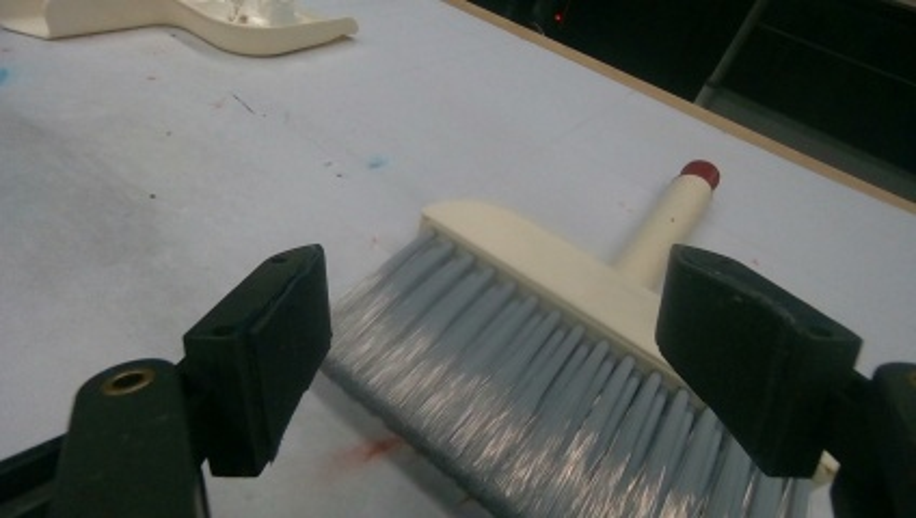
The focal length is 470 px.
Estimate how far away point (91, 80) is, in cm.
24.5
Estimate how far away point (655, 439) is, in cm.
14.0
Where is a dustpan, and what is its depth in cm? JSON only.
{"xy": [256, 26], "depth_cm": 29.0}
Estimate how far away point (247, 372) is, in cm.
6.7
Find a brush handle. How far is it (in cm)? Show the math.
Location: (672, 221)
Opposite edges: (653, 210), (687, 234)
Apparent size = √((687 − 653)² + (234 − 210)²) = 42 px
True size ≈ 1.9 cm
Depth = focal length × true size ÷ apparent size = 470 × 1.9 ÷ 42 = 21.3 cm
